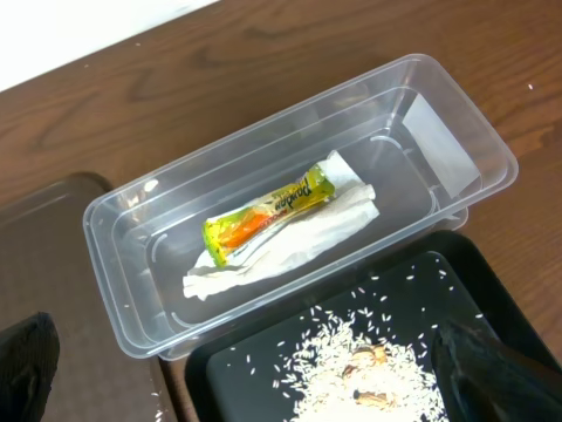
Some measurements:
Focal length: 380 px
Operator: Left or right: where is the black tray at pixel (443, 259) relative to the jaws?
Robot: right
Operator: Is the gripper going to be short of the black tray at pixel (443, 259) even after moving 14 centimetres in the direction it points? True or false?
Robot: True
